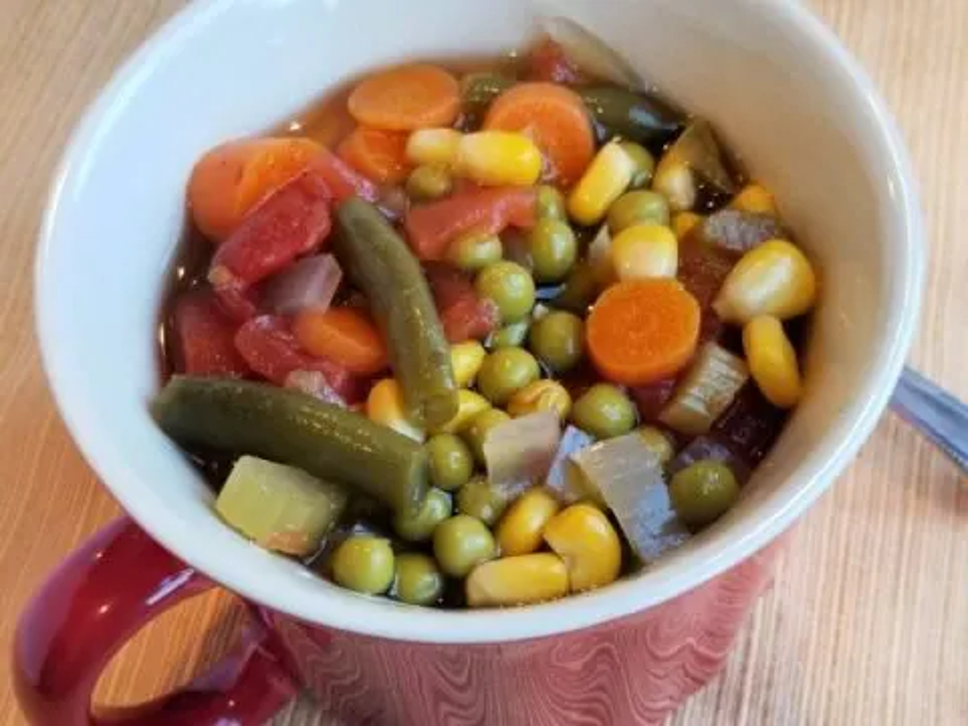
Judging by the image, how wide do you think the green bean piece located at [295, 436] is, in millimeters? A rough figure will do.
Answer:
9 millimetres
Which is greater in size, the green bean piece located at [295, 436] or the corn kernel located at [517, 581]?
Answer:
the green bean piece
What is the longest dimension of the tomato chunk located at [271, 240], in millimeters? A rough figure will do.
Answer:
21 millimetres
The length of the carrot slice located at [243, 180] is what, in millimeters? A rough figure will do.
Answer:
19 millimetres
